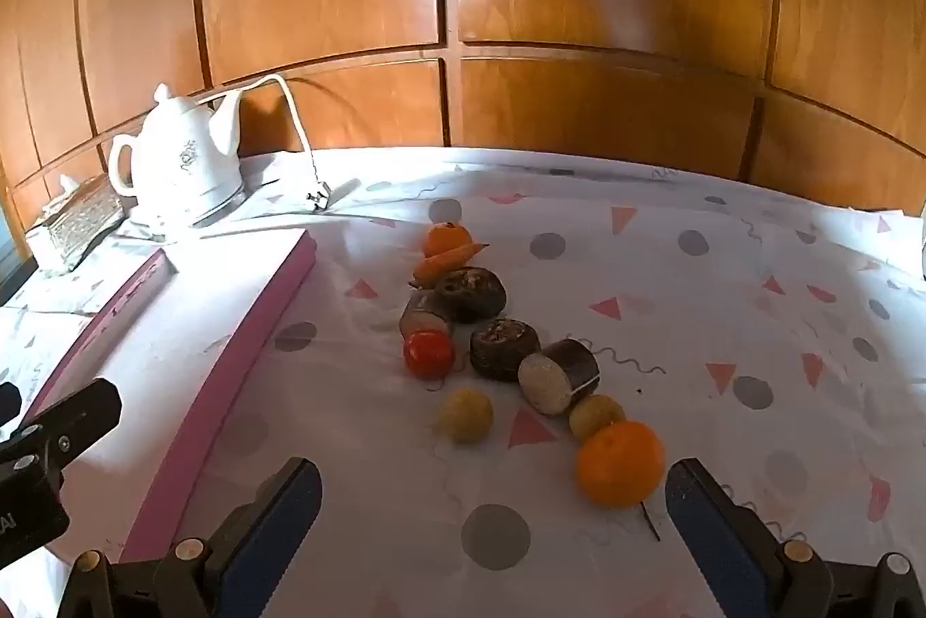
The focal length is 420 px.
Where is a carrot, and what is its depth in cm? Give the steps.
Position in the image: (442, 263)
Opposite edges: (411, 283), (472, 243)
Size in pixels = √((472 − 411)² + (283 − 243)²) = 73 px
Physical size ≈ 5.3 cm
Distance = focal length × physical size ÷ size in pixels = 420 × 5.3 ÷ 73 = 30.5 cm
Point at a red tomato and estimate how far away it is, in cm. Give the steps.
Position in the image: (427, 349)
Opposite edges: (403, 355), (454, 355)
Size in pixels = 454 − 403 = 51 px
Physical size ≈ 2.9 cm
Distance = focal length × physical size ÷ size in pixels = 420 × 2.9 ÷ 51 = 23.9 cm
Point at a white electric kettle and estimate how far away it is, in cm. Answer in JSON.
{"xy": [185, 168], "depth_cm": 36.0}
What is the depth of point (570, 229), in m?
0.36
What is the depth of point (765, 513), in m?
0.17
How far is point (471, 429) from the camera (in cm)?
20.2
